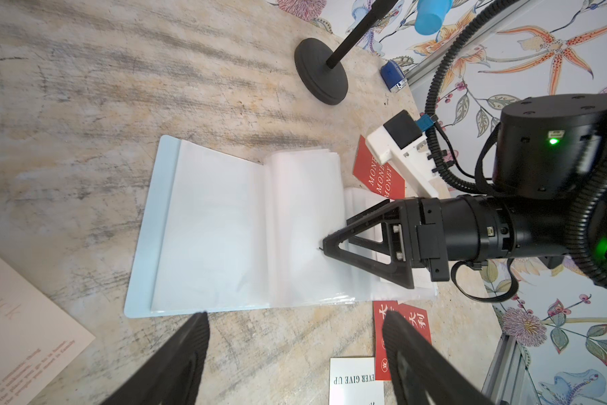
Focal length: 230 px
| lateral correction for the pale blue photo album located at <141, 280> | left |
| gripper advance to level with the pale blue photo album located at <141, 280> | 6 cm |
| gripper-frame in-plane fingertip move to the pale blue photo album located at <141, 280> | left: 12 cm, down: 4 cm |
